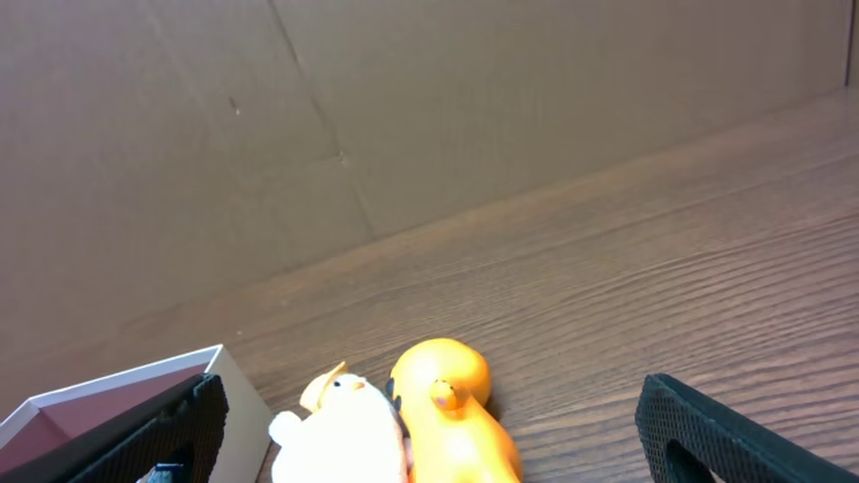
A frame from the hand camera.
How far must I push the gripper forward so the fingertips line up with the yellow hat?
a) 172 millimeters
b) 273 millimeters
Answer: a
Along the gripper's forward direction, how far do the fingertips have left to the orange rubber duck?
a) 111 millimeters
b) 72 millimeters
c) 30 millimeters
d) 47 millimeters
Answer: a
Before grasping the yellow hat, should you move the gripper right?
a) Yes
b) No
Answer: b
